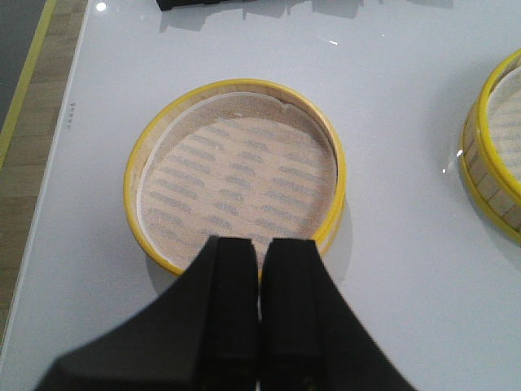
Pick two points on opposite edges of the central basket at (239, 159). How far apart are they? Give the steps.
Actual size: about 22.6 cm
Edge pixels: (124, 183), (345, 165)
Size in the image = sqrt((345 - 124)^2 + (183 - 165)^2) = 222 px
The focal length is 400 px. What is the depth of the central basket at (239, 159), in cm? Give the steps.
Distance = focal length * actual size / size in the image = 400 * 22.6 / 222 = 40.7 cm
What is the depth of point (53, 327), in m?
0.417
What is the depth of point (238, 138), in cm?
45.9
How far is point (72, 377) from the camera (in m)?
0.061
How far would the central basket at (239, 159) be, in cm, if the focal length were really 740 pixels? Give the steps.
Distance = focal length * actual size / size in the image = 740 * 22.6 / 222 = 75.3 cm
